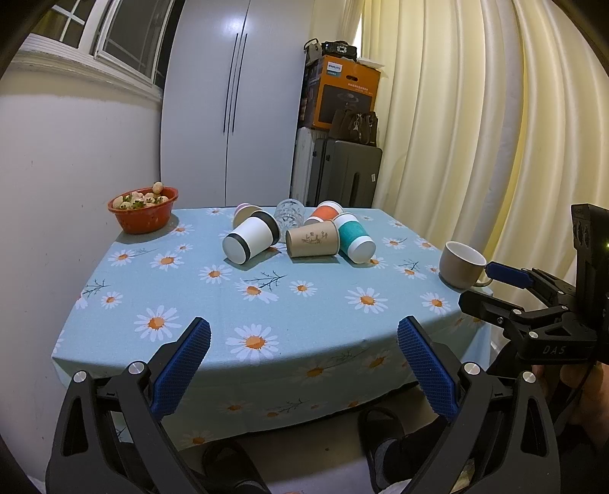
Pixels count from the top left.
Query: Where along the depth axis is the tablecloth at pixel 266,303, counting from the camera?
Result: 32.0 centimeters
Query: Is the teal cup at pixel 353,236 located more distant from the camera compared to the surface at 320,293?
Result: yep
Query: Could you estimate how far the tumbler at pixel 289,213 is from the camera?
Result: 47.4 centimeters
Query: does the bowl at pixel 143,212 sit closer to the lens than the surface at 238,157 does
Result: yep
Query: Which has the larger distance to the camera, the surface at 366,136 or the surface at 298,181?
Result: the surface at 298,181
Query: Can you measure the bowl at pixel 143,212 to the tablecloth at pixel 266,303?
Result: 33.0 centimeters
